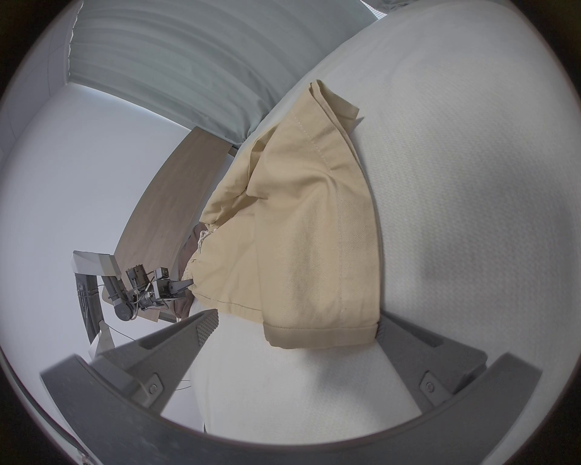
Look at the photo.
**Question:** From the camera, how far is the spot at pixel <292, 374>, in centimeters? Tell me briefly.
**Answer:** The depth at the spot at pixel <292, 374> is 8.2cm.

**Question:** If I'm looking through this camera, how far away is the spot at pixel <196, 218>, in centimeters? Use a full sentence.
**Answer:** Along the camera's viewing axis, the spot at pixel <196, 218> is 99.8cm out.

**Question:** nearer the camera? the spot at pixel <156, 249> or the spot at pixel <218, 108>
Use a full sentence.
**Answer:** Looking at the spot at pixel <156, 249> and the spot at pixel <218, 108>, the camera sits closer to the spot at pixel <156, 249>.

**Question:** Which sits further from the lens, the spot at pixel <384, 227> or the spot at pixel <255, 131>? Use a full sentence.
**Answer:** Between the spot at pixel <255, 131> and the spot at pixel <384, 227>, the object deeper in the scene is the spot at pixel <255, 131>.

**Question:** depth from camera for the spot at pixel <183, 220>
(in centimeters) Use a full sentence.
**Answer:** The z-distance from the camera to the spot at pixel <183, 220> is 93.5cm.

**Question:** If you stretched a string from the spot at pixel <183, 220> straight to the spot at pixel <384, 227>, how long would it be, in centimeters? Use a full sentence.
**Answer:** Between the spot at pixel <183, 220> and the spot at pixel <384, 227>, the distance is 115.4cm.

